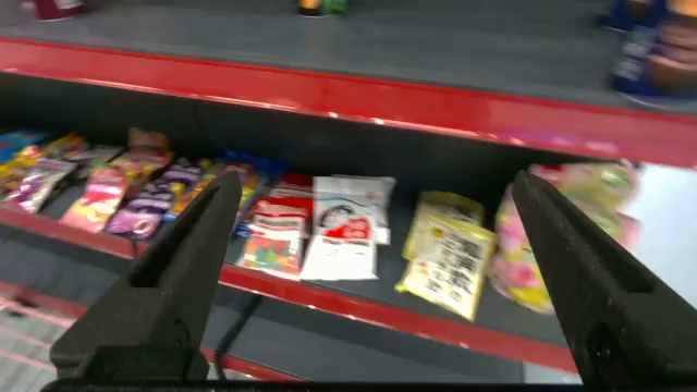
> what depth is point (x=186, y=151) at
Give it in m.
0.956
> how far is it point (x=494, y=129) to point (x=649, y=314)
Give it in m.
0.272
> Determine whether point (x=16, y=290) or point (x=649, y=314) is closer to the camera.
point (x=649, y=314)
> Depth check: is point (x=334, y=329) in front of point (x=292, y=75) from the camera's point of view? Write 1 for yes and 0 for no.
0
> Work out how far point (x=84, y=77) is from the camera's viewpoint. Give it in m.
0.419
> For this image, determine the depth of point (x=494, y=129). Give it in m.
0.319
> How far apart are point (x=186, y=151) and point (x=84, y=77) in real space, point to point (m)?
0.551
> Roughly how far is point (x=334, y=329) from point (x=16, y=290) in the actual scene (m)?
0.985
